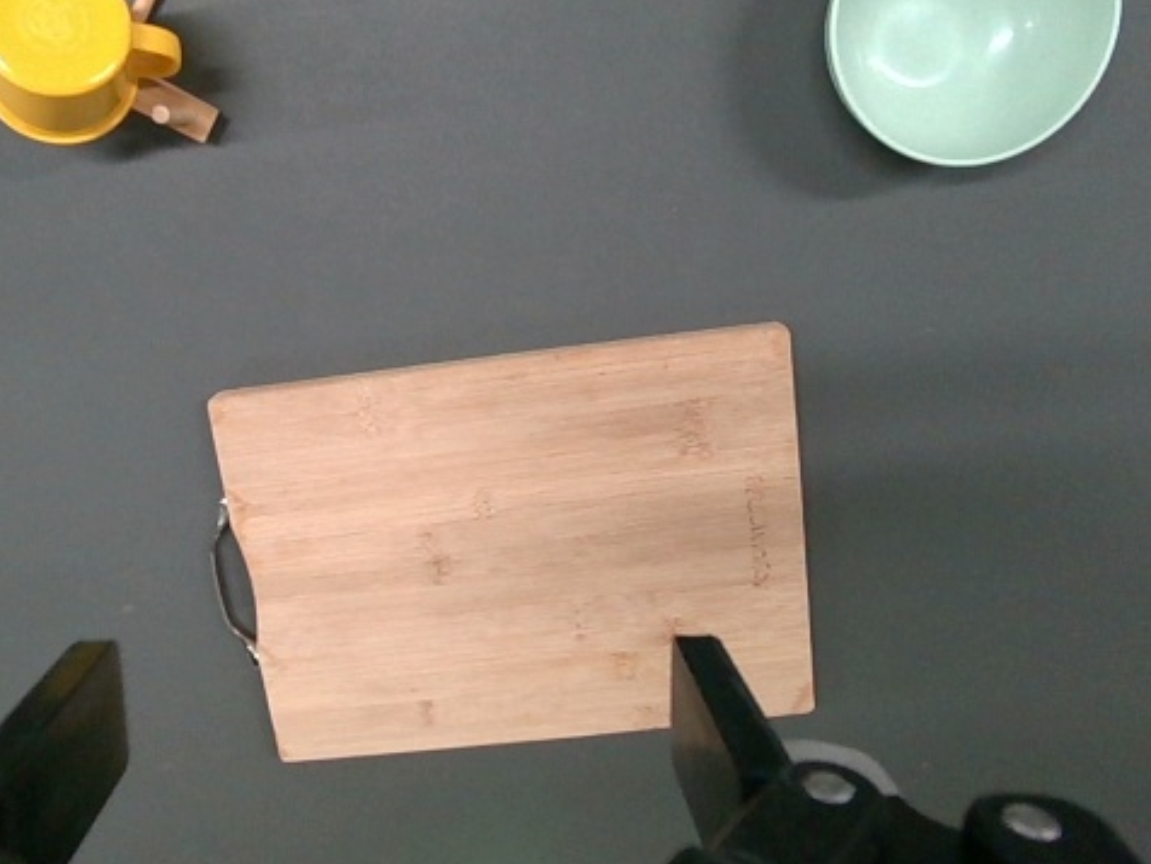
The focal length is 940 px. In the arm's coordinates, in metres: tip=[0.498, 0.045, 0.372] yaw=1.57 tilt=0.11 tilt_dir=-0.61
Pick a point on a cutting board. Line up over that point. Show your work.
Cutting board: at (482, 540)
Where the gripper would land: (481, 338)
Gap right in the picture ≈ -0.001 m
Gap up in the picture ≈ -0.118 m
Picture right, in the arm's axes = (cos(yaw), sin(yaw)) = (cos(1.57), sin(1.57)) = (0.001, 1.000)
Picture up, in the arm's axes = (-sin(yaw), cos(yaw)) = (-1.000, 0.001)
Move = gap right × picture right + gap up × picture up = -0.001 × (0.001, 1.000) + (-0.118) × (-1.000, 0.001) = (0.118, -0.001) m
Target = tip + move = (0.498, 0.045) + (0.118, -0.001) = (0.616, 0.044) m
Length of the move = √(0.118² + (-0.001)²) = 0.118 m
Lined up already (within 0.02 m)? 0.118 ≥ 0.02, so no
